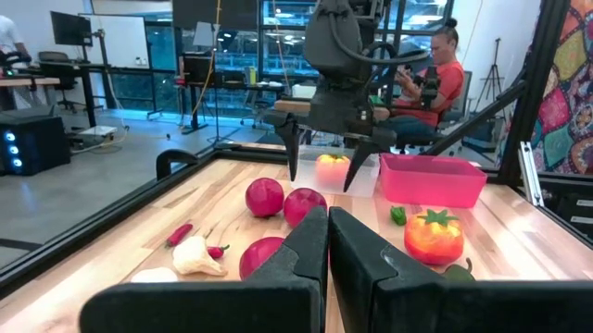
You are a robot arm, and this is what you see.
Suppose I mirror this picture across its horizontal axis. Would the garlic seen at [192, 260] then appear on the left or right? left
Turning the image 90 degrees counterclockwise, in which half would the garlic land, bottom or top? bottom
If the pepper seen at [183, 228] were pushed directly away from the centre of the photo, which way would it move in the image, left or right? left
